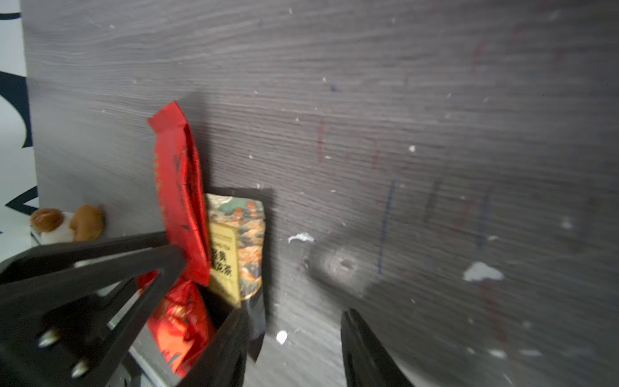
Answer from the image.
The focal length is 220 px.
is the tan-and-black tea bag seen at x=241, y=241 on the gripper's right side
True or false?
=> False.
Question for the scene: gripper goes 5 cm ahead in its facing direction — is the tan-and-black tea bag seen at x=241, y=241 still beyond it? True or false?
=> False.
